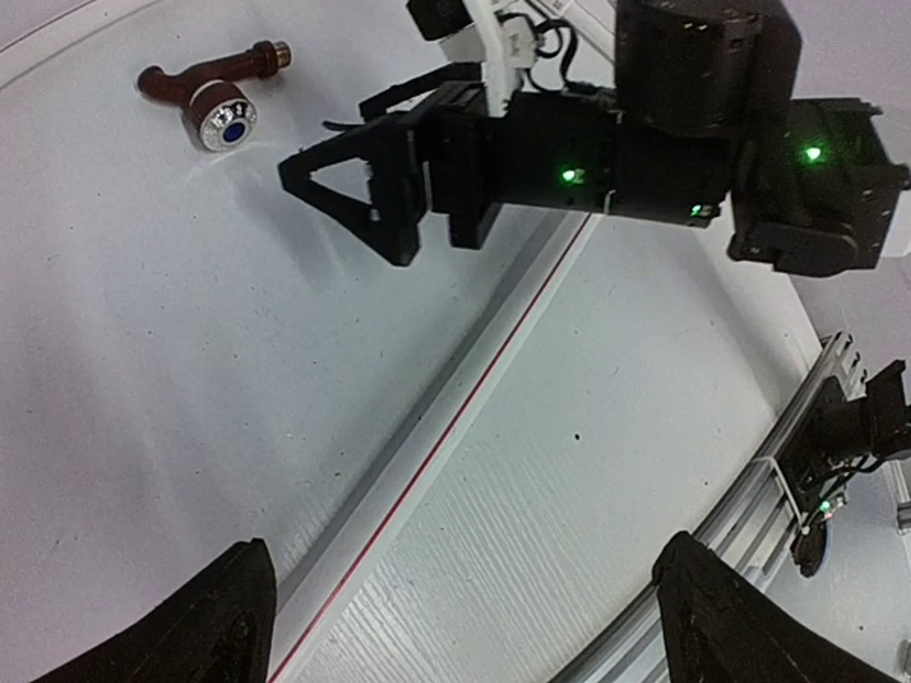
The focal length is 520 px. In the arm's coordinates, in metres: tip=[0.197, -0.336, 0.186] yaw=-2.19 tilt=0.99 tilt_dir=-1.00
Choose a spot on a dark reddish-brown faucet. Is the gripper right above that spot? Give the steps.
Dark reddish-brown faucet: at (217, 110)
Going straight down, the gripper lands at: (296, 542)
Error right in the image: about -0.091 m
Error up in the image: about 0.230 m
Image right, in the arm's axes = (cos(yaw), sin(yaw)) = (cos(-2.19), sin(-2.19)) = (-0.580, -0.814)
Image up, in the arm's axes = (-sin(yaw), cos(yaw)) = (0.814, -0.580)
Move = error right * image right + error up * image up = -0.091 * (-0.580, -0.814) + 0.230 * (0.814, -0.580) = (0.240, -0.059) m
Goal = tip + move = (0.197, -0.336) + (0.240, -0.059) = (0.437, -0.395) m
Length of the move = sqrt(0.240^2 + (-0.059)^2) = 0.247 m
Lined up (within 0.02 m)? 0.247 >= 0.02, so no
